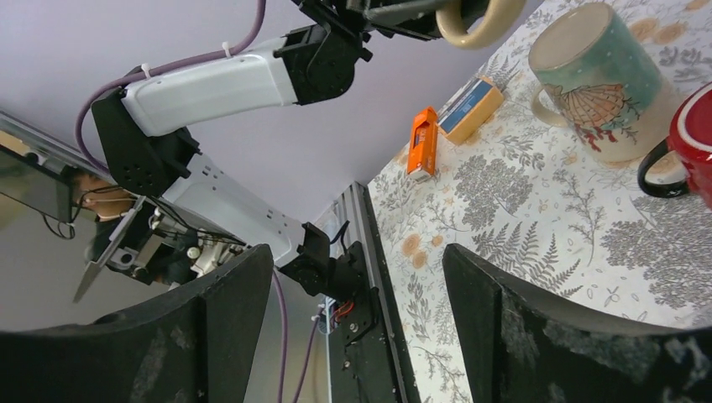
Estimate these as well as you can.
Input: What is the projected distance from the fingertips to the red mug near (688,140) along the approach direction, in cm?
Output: 11.5 centimeters
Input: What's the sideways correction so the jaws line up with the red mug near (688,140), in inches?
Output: right 9.1 inches
